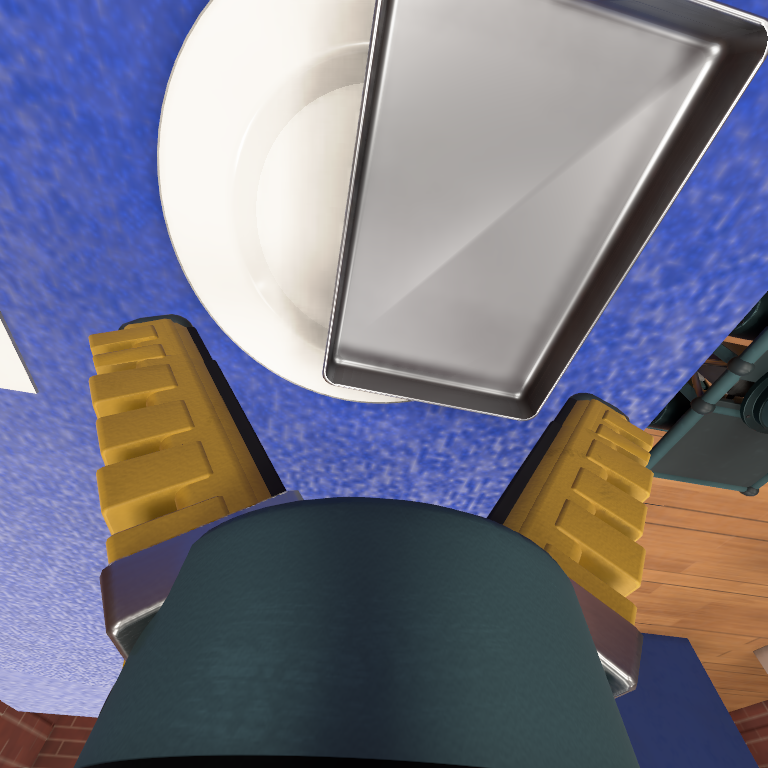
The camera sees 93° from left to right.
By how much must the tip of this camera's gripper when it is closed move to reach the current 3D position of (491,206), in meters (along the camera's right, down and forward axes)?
(0.062, -0.104, 0.088)

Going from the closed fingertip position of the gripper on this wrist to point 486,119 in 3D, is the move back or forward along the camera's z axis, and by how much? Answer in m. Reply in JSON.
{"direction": "forward", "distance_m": 0.064}

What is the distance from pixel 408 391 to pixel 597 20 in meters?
0.211

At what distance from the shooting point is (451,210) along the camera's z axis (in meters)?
0.208

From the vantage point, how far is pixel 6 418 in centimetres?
35.7

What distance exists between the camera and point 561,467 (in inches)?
3.26

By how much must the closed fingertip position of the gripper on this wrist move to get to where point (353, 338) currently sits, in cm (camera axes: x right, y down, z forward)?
(-2.2, -3.6, 14.2)

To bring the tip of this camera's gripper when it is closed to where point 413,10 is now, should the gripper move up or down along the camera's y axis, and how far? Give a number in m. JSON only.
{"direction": "up", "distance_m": 0.168}

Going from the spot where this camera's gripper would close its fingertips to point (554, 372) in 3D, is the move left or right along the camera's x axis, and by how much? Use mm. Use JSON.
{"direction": "right", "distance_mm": 118}

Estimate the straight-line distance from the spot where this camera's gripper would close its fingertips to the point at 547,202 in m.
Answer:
0.165

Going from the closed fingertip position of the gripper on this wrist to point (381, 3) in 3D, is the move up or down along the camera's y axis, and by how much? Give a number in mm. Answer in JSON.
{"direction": "up", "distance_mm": 152}

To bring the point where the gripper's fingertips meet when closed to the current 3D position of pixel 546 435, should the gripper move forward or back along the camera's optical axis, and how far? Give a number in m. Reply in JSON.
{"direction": "back", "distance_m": 0.023}

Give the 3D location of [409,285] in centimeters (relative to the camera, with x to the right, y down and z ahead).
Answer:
(1.7, -6.4, 23.6)

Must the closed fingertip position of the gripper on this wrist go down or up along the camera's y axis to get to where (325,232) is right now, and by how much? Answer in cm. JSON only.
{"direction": "up", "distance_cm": 10.3}

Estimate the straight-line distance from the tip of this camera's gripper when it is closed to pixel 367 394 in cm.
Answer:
18.3

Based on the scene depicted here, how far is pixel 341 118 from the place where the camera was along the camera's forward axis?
0.662 feet

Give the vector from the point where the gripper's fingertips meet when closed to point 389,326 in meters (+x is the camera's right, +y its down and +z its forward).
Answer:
(0.004, -0.044, 0.136)

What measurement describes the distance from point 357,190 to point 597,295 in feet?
0.510

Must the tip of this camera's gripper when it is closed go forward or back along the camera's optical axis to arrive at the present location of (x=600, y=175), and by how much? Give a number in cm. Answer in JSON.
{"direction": "forward", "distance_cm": 7.7}

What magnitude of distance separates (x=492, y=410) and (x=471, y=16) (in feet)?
0.711
